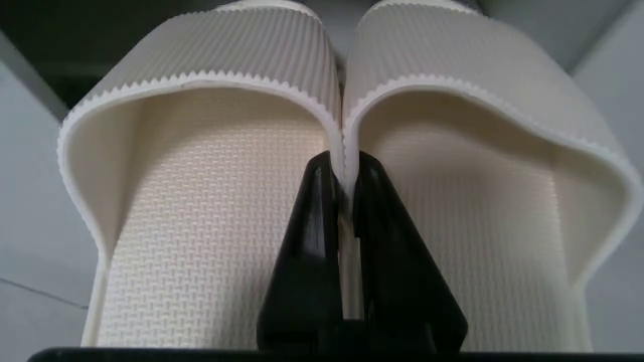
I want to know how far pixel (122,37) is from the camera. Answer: 10.9 in
